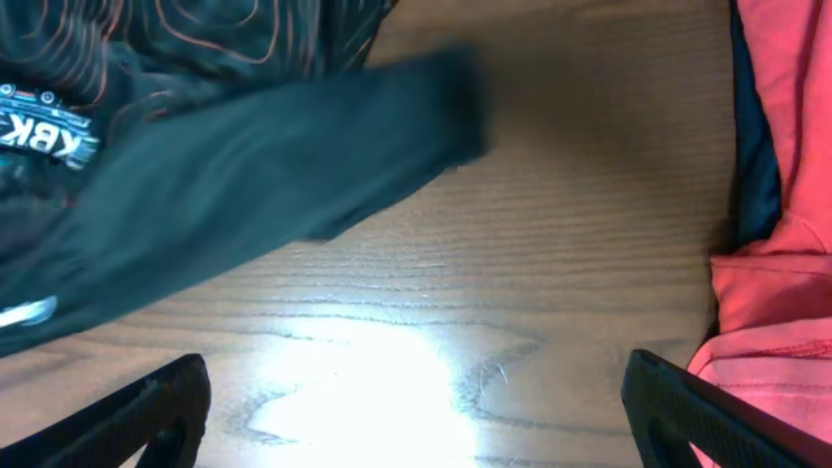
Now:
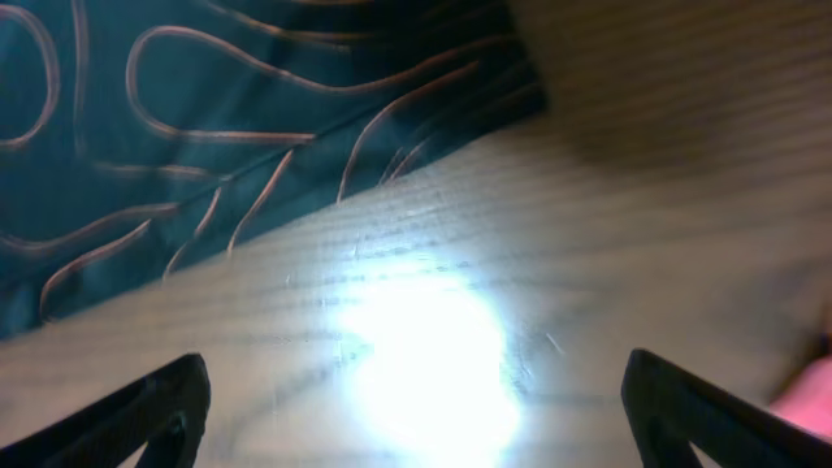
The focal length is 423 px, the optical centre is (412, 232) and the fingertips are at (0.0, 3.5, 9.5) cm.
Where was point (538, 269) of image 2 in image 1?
[488, 317]
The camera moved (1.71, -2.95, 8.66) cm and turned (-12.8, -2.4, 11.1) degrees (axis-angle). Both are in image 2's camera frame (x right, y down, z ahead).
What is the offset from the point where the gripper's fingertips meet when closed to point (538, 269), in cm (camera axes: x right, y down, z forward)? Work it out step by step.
In image 1: (488, 317)
Lens distortion: small
Without the rotation = (488, 317) rotated by (12.8, 2.4, -11.1) degrees = (511, 205)
Shift in y = 205 − 269 = -64 px
Pixels from centre = 205 − 232 = -27 px
Depth = (focal length × move down − pixels from centre × move ahead) / shift = (423 × (-2.95) − (-27) × 8.66) / (-64) = (-1247.85 − (-233.82)) / (-64) = -1014.03 / (-64) = 15.8 cm
Right of the camera = (x − centre x) × depth / focal length = (538 − 412) × 15.8 / 423 = 4.7 cm
Down from the camera = (y − centre y) × depth / focal length = (269 − 232) × 15.8 / 423 = 1.4 cm
Offset = (right, down, depth) − fingertips = (4.7, 1.4, 15.8) − (0.0, 3.5, 9.5) = (4.7, -2.1, 6.3) cm
Would the fingertips close on that exact spot? no
